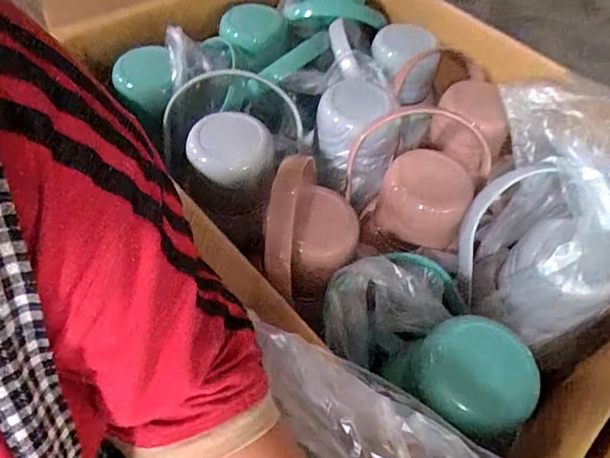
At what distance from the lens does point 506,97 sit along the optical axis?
1.701 ft

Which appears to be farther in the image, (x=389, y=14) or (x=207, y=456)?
(x=389, y=14)

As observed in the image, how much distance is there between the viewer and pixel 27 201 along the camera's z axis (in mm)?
171

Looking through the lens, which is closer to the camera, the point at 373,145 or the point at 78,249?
the point at 78,249

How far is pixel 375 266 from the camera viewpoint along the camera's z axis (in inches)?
17.84

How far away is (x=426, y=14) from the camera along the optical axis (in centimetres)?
68.6

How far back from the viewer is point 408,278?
1.529ft

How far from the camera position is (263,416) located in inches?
11.22

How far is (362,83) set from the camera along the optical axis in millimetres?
632

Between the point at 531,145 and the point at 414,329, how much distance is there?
0.786 ft

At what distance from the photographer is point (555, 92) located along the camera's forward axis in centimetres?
49.8

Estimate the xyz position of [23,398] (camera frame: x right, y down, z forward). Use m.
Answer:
(-0.110, 0.067, 0.185)

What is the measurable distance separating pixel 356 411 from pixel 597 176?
36.2 centimetres

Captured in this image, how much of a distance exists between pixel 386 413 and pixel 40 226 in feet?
0.738

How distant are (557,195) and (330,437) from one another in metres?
0.388

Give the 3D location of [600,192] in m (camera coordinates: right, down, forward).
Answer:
(0.296, -0.037, 0.471)

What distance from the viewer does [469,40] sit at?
26.57 inches

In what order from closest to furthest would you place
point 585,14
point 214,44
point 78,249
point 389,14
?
point 78,249, point 214,44, point 389,14, point 585,14

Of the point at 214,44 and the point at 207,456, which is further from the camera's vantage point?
the point at 214,44

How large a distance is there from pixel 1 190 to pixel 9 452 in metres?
0.108

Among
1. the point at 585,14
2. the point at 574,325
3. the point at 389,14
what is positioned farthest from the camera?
the point at 585,14

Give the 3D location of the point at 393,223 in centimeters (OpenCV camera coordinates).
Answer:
(10.4, -0.6, 55.5)

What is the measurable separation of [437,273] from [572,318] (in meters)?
0.135
